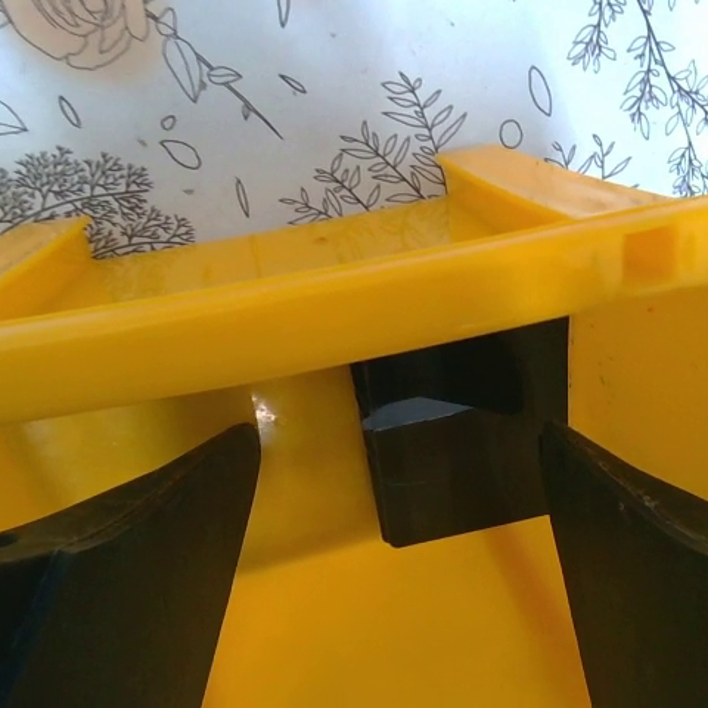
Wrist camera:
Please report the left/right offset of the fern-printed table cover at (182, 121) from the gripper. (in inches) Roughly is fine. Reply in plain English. Looks like 2 inches left.
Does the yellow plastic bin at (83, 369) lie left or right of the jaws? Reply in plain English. My answer: left.
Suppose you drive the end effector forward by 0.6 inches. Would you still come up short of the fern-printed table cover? yes
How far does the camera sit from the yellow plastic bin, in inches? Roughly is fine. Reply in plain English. Somewhere near 2 inches.
